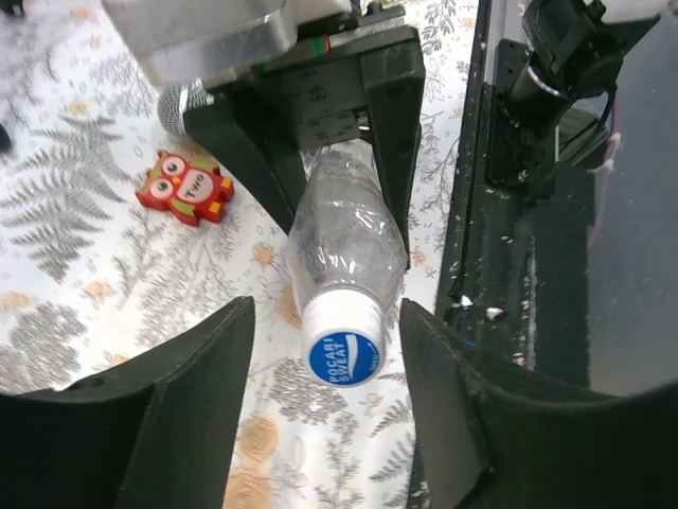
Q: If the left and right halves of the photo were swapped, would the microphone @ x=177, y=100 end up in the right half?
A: yes
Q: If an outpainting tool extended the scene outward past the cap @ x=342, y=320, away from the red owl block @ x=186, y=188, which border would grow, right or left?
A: right
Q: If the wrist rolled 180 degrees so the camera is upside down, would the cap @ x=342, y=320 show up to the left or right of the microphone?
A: left
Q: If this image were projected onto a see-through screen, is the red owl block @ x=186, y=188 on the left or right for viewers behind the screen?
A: right
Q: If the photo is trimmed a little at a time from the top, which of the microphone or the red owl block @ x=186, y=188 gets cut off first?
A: the microphone
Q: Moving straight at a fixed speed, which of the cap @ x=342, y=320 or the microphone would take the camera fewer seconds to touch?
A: the cap
